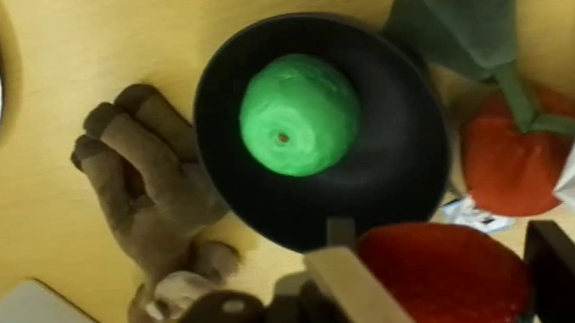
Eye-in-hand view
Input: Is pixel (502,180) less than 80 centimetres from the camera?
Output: Yes
